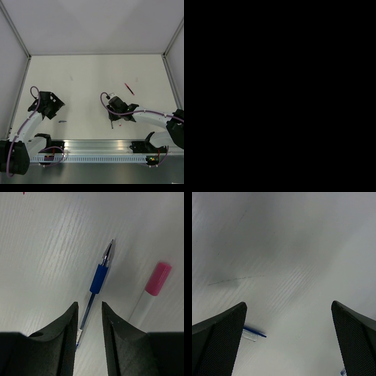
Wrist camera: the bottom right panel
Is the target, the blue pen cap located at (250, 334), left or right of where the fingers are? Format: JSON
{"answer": "left"}
